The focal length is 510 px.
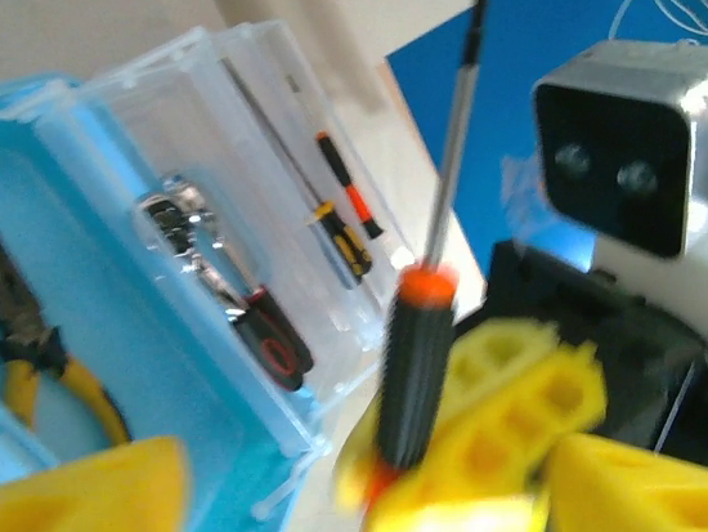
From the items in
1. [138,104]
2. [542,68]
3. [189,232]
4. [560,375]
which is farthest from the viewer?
[542,68]

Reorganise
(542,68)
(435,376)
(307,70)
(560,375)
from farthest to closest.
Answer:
(542,68), (307,70), (560,375), (435,376)

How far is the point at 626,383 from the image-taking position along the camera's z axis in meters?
0.114

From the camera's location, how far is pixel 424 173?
0.637 m

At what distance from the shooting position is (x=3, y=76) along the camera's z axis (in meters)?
0.311

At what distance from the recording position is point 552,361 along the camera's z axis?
0.122 meters

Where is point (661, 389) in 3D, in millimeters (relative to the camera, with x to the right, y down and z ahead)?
(69, 28, 112)

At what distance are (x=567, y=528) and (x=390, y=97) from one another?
590 millimetres

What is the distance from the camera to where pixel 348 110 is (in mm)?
640

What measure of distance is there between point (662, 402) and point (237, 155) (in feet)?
0.898

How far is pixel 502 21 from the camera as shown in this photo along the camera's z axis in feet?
1.823

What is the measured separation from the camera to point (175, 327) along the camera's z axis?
1.122 ft

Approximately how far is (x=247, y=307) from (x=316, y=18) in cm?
45.7

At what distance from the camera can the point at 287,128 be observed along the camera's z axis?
0.360 meters

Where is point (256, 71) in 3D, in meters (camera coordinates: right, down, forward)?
(-0.066, -0.133, 0.347)

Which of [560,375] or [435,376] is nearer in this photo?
[435,376]

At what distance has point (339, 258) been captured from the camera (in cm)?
35.0

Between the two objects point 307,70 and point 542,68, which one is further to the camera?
point 542,68

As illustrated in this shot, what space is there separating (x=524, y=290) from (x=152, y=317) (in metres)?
0.261

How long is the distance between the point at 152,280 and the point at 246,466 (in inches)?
6.06

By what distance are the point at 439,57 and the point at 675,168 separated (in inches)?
20.98

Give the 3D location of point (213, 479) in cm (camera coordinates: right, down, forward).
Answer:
(-9.4, 14.3, 33.5)

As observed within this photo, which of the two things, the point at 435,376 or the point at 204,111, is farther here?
the point at 204,111
